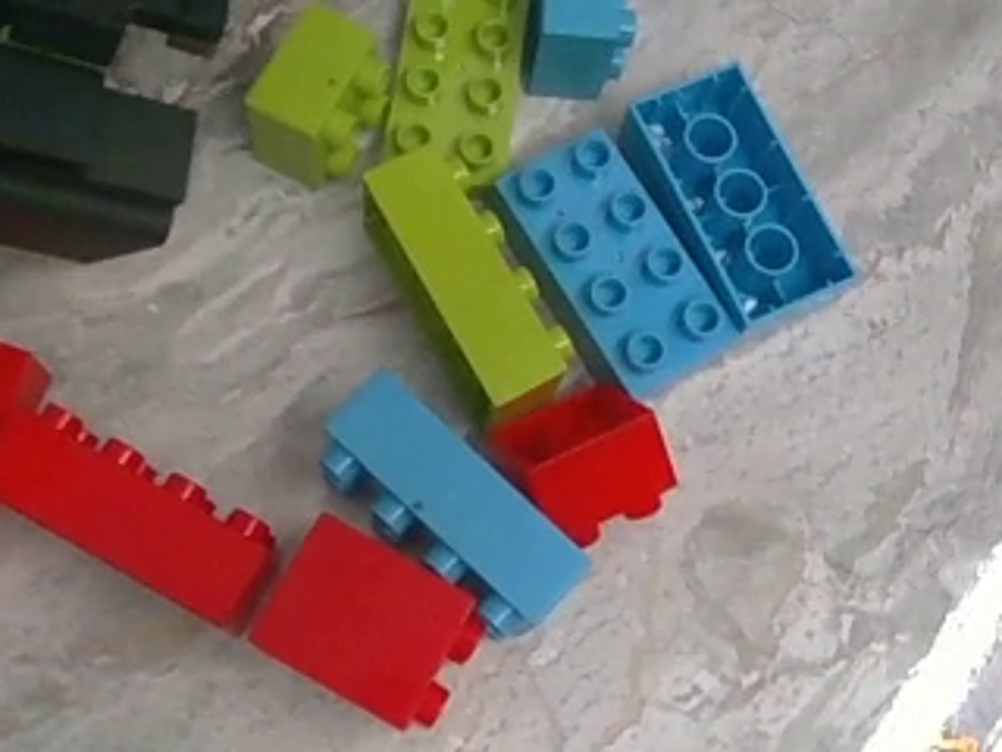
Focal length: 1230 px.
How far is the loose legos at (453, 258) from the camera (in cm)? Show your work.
True span ≈ 6.7 cm
Edge pixels: (395, 158), (538, 404)
Apparent span = √((538 − 395)² + (404 − 158)²) = 285 px
Depth = focal length × true span / apparent span = 1230 × 6.7 / 285 = 28.9 cm
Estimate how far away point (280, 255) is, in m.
0.311
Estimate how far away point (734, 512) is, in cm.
30.2
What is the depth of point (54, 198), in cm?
24.5
